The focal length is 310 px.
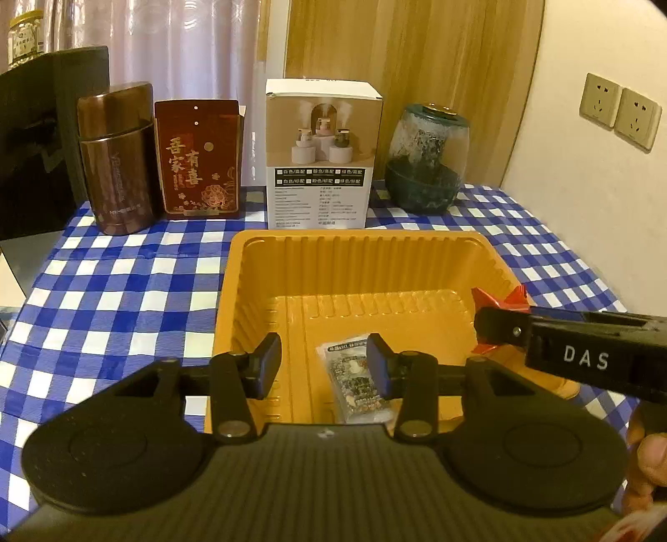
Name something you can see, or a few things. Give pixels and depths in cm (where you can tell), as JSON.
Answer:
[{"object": "yellow tray", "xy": [234, 267], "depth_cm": 25.5}, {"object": "clear snack packet", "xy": [358, 383]}, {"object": "red packet", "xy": [515, 297]}, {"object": "checked worktop", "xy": [124, 292], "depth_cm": 29.0}]

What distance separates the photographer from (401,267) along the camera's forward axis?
1.071 feet

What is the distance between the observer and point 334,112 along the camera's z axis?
1.057ft

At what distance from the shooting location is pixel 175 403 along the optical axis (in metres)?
0.067

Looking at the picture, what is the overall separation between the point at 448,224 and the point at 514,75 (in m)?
0.374

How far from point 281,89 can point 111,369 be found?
13.26 inches

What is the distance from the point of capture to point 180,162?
353 mm

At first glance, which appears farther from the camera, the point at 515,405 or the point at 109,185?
the point at 109,185

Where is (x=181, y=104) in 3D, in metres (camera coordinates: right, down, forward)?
(-0.170, -0.187, 0.306)

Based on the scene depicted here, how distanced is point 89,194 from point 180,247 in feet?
0.539

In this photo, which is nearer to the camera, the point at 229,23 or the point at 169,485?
the point at 169,485

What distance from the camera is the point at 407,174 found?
445 millimetres

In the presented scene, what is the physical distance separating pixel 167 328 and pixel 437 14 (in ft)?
1.947

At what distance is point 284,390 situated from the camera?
239 mm

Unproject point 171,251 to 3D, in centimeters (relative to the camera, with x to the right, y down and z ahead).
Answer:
(-19.0, -1.4, 35.1)

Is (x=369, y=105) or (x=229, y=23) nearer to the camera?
(x=369, y=105)

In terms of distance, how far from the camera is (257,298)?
28.5 cm

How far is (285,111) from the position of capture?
0.314 meters
